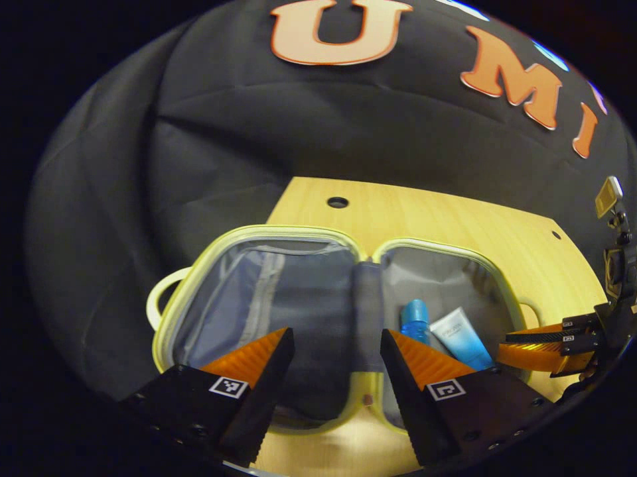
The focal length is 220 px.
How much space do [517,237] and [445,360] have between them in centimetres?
70.6

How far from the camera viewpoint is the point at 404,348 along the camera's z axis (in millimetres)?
99

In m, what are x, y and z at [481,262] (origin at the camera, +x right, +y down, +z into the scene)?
(0.297, 0.050, 0.303)

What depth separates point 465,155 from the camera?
436 mm

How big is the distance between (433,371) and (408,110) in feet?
1.747

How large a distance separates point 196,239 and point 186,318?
52.3 cm

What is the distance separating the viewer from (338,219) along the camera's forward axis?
1.712ft

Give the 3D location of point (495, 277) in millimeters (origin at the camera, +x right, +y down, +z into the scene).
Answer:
(309, 79, 273)

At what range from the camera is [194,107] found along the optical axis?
39.4 centimetres

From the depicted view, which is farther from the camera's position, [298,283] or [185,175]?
[185,175]

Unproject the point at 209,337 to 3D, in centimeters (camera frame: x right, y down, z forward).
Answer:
(-14.9, 14.6, 22.6)

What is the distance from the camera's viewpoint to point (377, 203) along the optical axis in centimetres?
57.5

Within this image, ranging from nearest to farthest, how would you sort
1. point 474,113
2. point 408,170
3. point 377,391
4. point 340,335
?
point 377,391 → point 340,335 → point 474,113 → point 408,170

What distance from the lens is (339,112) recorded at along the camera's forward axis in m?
0.413

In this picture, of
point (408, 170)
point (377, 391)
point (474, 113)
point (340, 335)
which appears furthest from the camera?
point (408, 170)

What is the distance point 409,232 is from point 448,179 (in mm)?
244

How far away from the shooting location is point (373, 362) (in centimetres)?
17.7

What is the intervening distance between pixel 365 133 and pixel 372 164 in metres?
0.109

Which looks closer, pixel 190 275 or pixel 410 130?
pixel 190 275

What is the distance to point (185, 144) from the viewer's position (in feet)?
1.561

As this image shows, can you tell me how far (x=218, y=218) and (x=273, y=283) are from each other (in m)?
0.459

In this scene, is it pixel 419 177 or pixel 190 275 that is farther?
pixel 419 177

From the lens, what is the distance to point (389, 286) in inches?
13.57
